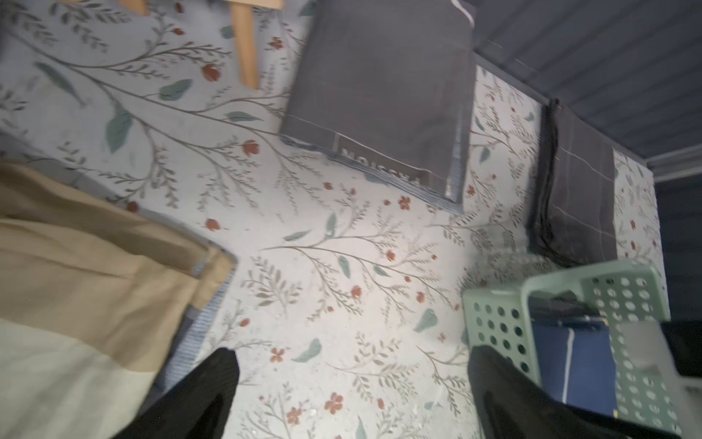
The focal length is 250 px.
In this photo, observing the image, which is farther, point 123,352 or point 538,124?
point 538,124

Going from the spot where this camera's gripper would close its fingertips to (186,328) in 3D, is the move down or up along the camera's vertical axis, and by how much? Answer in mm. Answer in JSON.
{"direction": "down", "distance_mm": 25}

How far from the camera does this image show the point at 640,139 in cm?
51.7

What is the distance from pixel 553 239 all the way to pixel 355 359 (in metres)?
0.30

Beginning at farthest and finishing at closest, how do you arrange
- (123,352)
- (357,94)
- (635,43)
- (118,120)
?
(635,43), (357,94), (118,120), (123,352)

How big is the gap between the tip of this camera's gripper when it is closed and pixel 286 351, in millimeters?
143

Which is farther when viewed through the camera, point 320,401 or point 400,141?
point 400,141

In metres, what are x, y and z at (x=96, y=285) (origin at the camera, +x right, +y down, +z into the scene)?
(-0.164, 0.040, 0.158)

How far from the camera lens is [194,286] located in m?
0.17

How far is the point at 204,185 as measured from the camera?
0.696 ft

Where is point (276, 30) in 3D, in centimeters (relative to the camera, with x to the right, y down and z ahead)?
(-7.8, -18.6, 25.9)

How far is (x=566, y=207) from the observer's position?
1.223 ft

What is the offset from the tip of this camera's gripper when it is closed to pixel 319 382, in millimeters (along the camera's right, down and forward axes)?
(-27, 86, 124)

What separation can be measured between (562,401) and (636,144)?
1.864ft

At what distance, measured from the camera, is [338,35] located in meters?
0.26

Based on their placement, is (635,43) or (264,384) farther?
(635,43)

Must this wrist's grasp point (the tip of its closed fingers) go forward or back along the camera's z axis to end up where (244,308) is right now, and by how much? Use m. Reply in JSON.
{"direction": "forward", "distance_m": 0.113}

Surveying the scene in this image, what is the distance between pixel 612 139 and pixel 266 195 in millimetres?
722

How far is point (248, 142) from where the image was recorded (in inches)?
9.09

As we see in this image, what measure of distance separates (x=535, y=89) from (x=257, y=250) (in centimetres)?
54.3

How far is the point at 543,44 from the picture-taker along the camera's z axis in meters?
0.38

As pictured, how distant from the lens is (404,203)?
0.930ft

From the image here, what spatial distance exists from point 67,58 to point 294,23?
0.640 feet

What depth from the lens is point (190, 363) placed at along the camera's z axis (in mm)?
189

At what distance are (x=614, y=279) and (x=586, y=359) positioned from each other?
0.442 ft

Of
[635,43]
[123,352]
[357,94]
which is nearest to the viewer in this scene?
[123,352]

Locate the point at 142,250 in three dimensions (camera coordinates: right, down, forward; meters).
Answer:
(-0.151, 0.021, 0.177)
